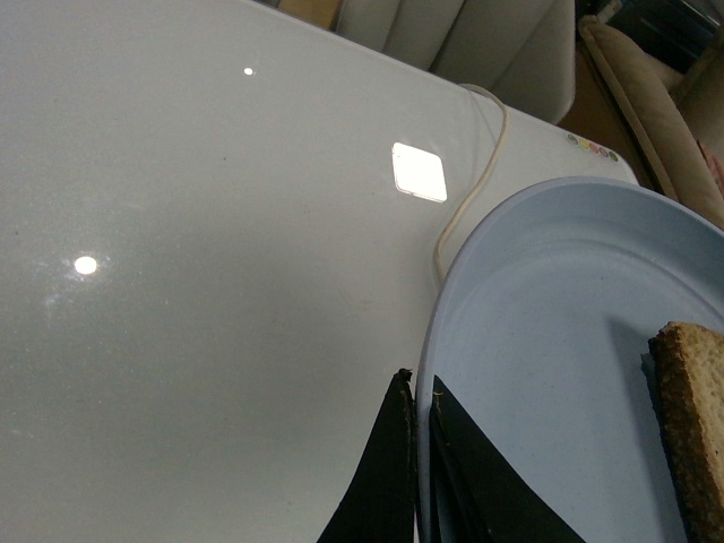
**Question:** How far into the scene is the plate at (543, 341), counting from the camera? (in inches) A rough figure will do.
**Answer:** 5 inches

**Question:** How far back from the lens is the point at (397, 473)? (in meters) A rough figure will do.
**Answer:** 0.07 meters

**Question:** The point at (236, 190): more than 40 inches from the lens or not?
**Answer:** no

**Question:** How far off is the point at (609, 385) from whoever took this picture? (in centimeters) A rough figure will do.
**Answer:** 14 centimeters

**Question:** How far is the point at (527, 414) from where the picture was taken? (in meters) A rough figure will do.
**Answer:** 0.13 meters

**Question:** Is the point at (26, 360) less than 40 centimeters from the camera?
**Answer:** yes

